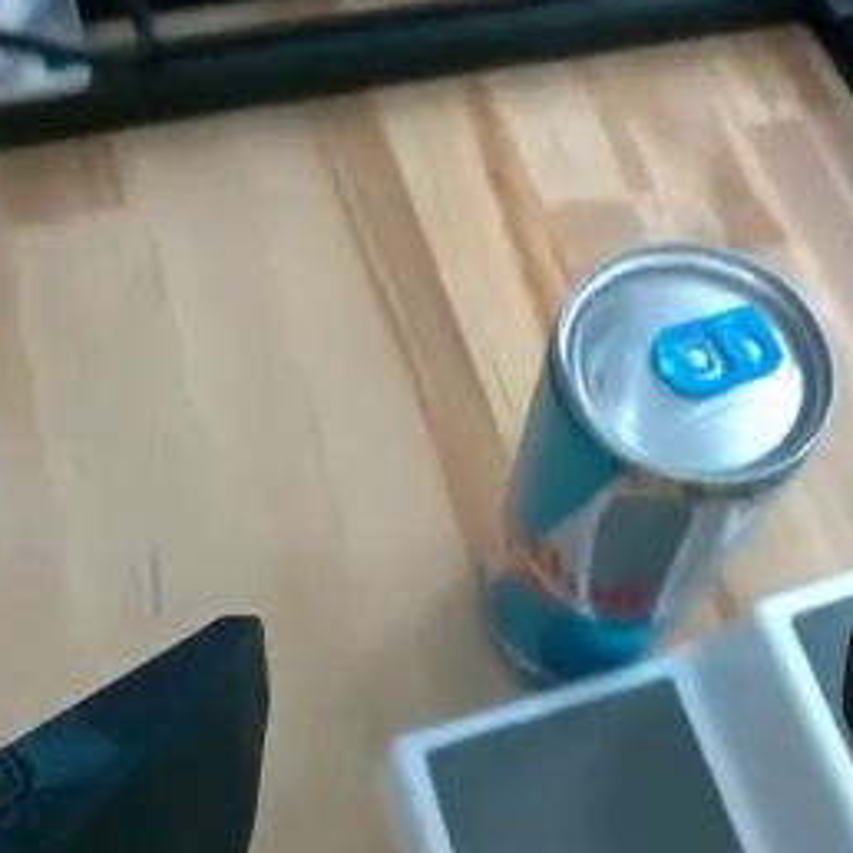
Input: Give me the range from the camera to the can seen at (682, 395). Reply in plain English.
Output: The can seen at (682, 395) sits 19.1 cm from the camera.
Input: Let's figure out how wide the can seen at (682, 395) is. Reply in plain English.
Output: A grasp on the can seen at (682, 395) requires a jaw opening of about 4.6 cm.
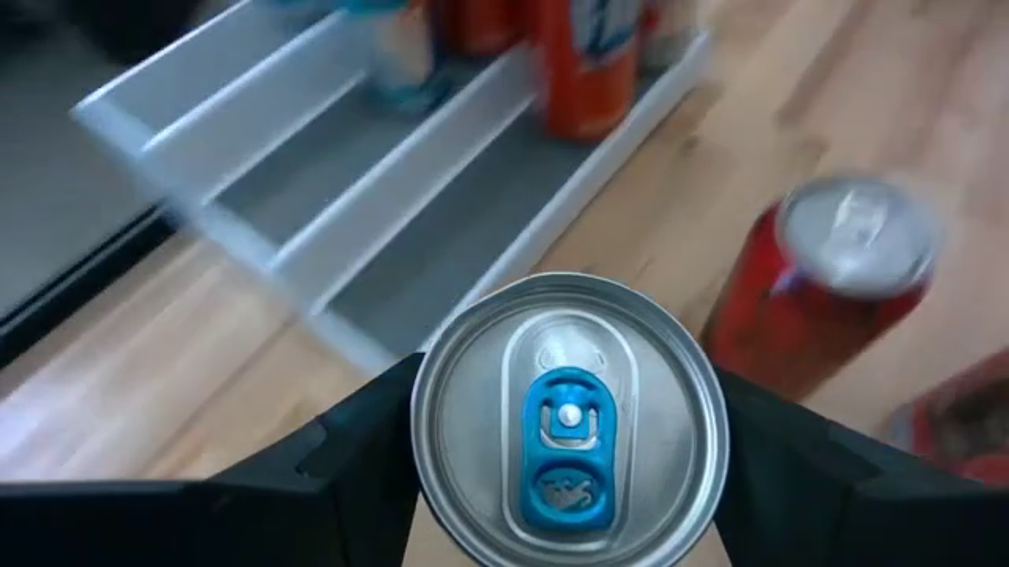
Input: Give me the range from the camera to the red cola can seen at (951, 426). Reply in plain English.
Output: The red cola can seen at (951, 426) sits 21.1 cm from the camera.
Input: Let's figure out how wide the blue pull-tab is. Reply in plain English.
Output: A grasp on the blue pull-tab requires a jaw opening of about 1.4 cm.
